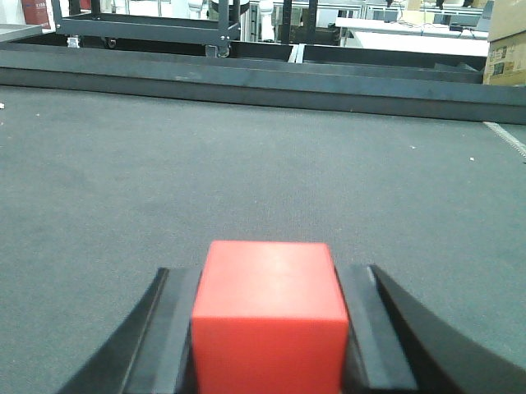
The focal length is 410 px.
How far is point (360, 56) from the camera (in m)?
1.741
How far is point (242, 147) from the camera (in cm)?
71.4
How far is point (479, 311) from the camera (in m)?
0.385
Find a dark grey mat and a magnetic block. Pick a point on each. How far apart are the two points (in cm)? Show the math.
Dark grey mat: at (247, 157), depth ≈ 67.8 cm
Magnetic block: at (270, 315), depth ≈ 8.6 cm
Gap across the image ≈ 7.7 cm
Depth gap = 67.8 - 8.6 = 59.2 cm
Straight-line distance = √(gap across the image² + depth gap²) = √(7.7² + 59.2²) = 59.7 cm
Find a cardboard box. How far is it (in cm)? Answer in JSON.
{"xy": [505, 53], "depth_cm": 92.2}
